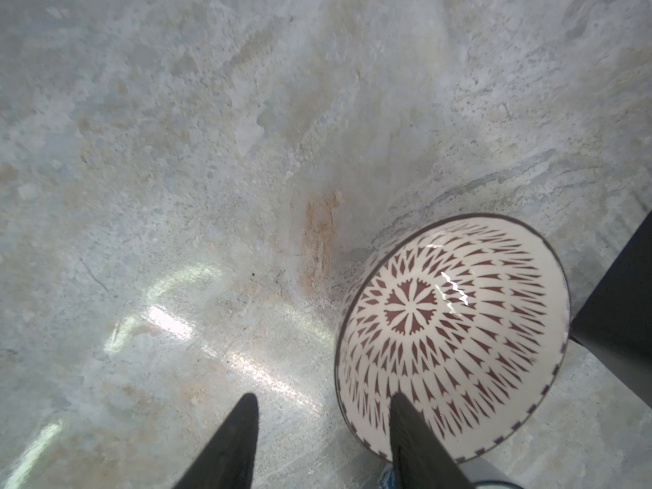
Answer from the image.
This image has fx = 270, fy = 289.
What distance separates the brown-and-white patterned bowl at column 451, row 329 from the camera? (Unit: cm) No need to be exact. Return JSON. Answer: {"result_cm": 16}
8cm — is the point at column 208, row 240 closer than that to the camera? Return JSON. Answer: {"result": false}
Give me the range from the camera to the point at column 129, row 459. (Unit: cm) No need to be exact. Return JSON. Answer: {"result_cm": 16}
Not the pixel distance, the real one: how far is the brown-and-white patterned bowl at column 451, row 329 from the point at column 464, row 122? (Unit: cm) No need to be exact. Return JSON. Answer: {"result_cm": 11}
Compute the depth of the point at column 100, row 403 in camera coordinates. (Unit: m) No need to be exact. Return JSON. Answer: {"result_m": 0.15}
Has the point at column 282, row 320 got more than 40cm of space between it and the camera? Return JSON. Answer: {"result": false}
